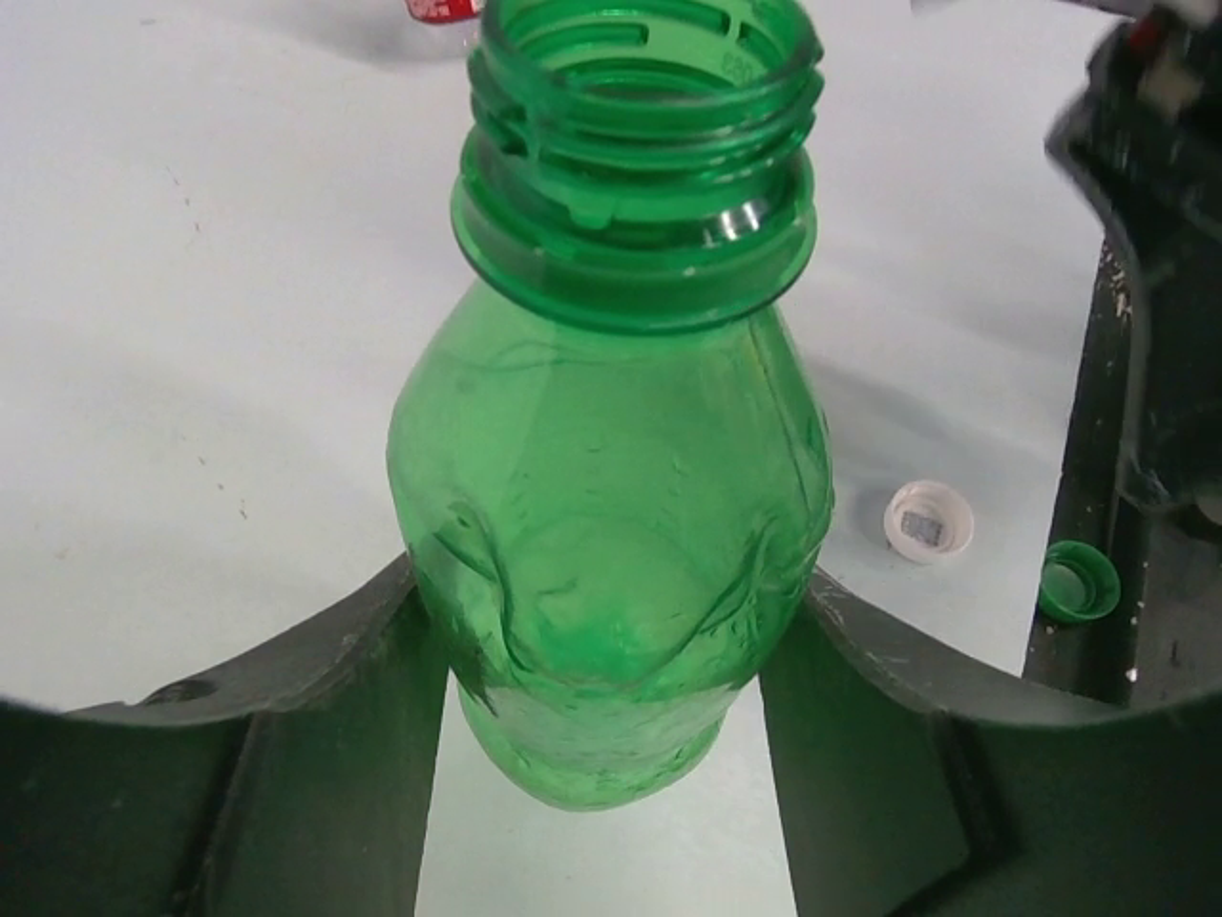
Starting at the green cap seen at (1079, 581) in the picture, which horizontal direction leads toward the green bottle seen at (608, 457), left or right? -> left
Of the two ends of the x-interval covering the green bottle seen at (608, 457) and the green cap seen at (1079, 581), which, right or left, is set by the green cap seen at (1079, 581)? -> right
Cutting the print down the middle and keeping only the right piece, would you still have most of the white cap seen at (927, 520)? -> yes
